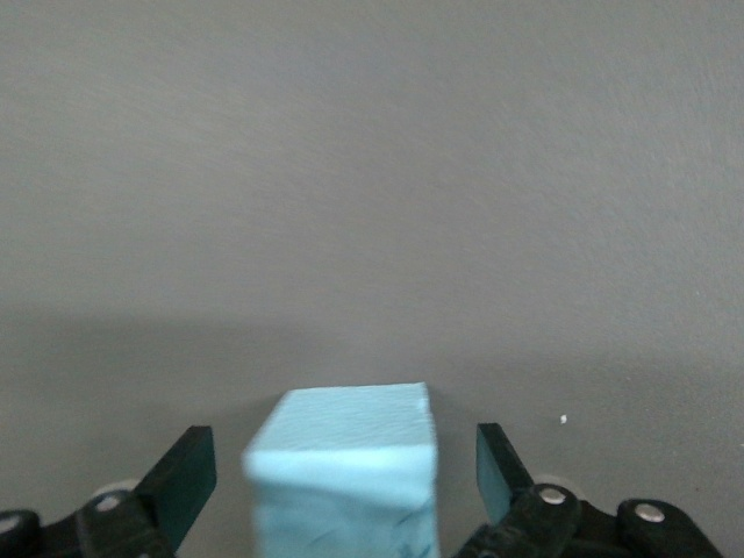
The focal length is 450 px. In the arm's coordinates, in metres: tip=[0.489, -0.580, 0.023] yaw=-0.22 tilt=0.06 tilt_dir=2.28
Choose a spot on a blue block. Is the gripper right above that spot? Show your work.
Blue block: at (344, 494)
Where the gripper would land: (347, 454)
Error right in the picture ≈ 0.002 m
Error up in the picture ≈ -0.001 m
Picture right, in the arm's axes = (cos(yaw), sin(yaw)) = (cos(-0.22), sin(-0.22)) = (0.976, -0.218)
Picture up, in the arm's axes = (-sin(yaw), cos(yaw)) = (0.218, 0.976)
Move = error right × picture right + error up × picture up = 0.002 × (0.976, -0.218) + (-0.001) × (0.218, 0.976) = (0.002, -0.001) m
Target = tip + move = (0.489, -0.580) + (0.002, -0.001) = (0.491, -0.581) m
Distance to move = √(0.002² + (-0.001)²) = 0.002 m
Lined up (within 0.02 m)? 0.002 < 0.02, so yes
